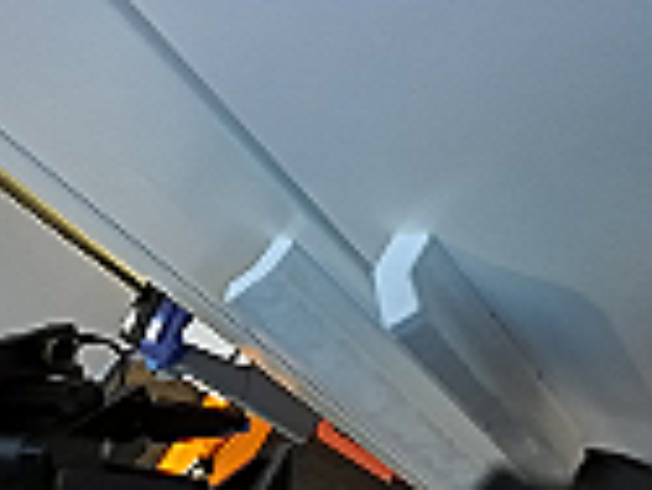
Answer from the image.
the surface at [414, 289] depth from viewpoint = 11 cm
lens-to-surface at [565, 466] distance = 14 cm
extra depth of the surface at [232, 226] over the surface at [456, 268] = 9 cm
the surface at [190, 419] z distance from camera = 33 cm
